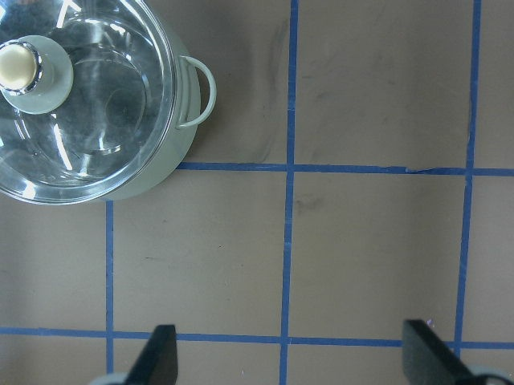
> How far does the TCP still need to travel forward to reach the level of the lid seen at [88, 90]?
22.8 centimetres.
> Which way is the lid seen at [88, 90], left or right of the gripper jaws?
Left.
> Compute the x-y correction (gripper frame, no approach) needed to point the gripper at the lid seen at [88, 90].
18.4 centimetres left and 14.1 centimetres up.
